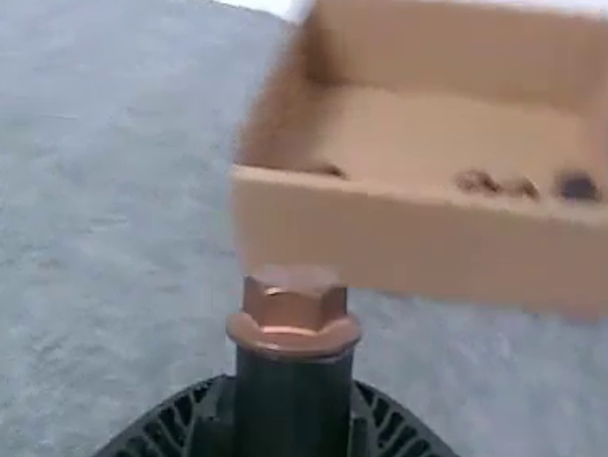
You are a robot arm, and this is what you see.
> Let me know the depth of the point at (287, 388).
~11.4 cm
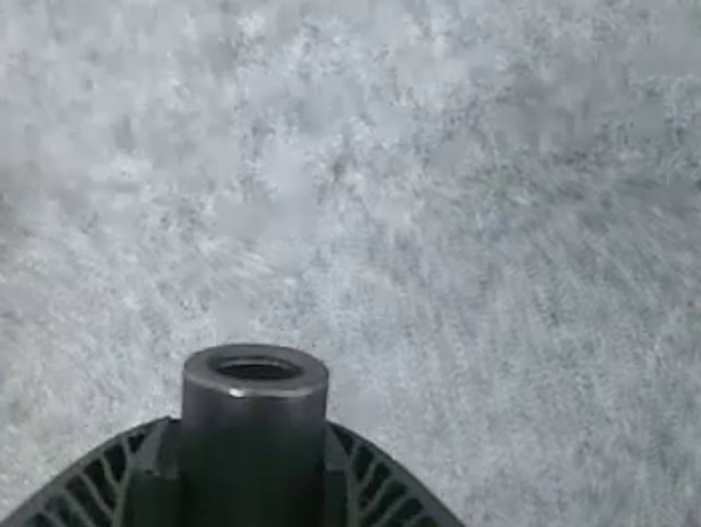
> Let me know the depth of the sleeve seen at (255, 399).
~11.6 cm
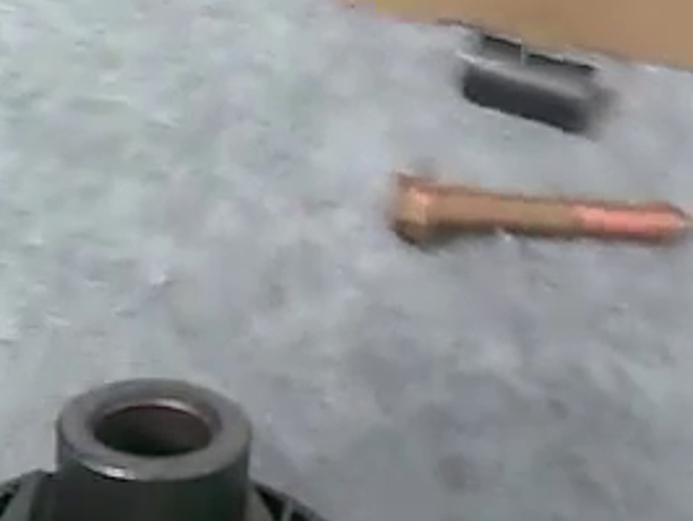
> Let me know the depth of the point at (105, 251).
~31.1 cm
